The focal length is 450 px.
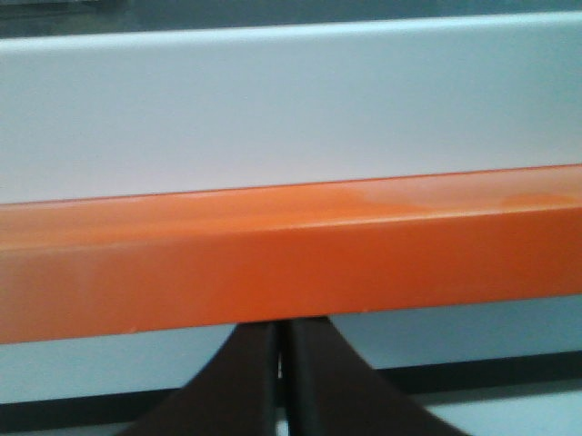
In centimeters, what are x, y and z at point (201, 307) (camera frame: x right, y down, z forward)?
(-1.6, 2.2, 9.1)

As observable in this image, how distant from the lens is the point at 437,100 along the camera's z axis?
0.115 m

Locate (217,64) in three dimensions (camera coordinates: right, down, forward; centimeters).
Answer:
(-1.5, -3.2, 10.7)

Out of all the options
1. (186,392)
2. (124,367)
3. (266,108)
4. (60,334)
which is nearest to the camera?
(186,392)

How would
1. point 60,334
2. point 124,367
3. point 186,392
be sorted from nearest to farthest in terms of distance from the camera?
point 186,392 < point 60,334 < point 124,367

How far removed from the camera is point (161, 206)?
0.108 m

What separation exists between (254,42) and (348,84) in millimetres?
26

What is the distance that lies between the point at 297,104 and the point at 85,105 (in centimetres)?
5.2

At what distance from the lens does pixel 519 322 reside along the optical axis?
17.6 centimetres

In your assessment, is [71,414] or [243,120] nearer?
[243,120]

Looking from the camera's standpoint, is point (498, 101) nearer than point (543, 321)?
Yes

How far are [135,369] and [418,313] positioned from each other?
109 mm

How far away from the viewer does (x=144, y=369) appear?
0.171 metres

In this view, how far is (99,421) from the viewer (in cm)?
17.4

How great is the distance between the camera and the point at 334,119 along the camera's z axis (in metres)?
0.115

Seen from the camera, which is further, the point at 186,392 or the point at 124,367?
the point at 124,367

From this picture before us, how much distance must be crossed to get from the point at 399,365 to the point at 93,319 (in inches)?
5.23

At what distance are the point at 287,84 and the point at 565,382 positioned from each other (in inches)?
6.86

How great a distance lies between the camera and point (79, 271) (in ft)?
0.294

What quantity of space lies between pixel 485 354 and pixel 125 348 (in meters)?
0.142

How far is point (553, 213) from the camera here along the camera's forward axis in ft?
0.306

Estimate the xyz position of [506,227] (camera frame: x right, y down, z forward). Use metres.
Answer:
(0.046, 0.006, 0.092)

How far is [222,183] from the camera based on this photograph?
0.107 metres
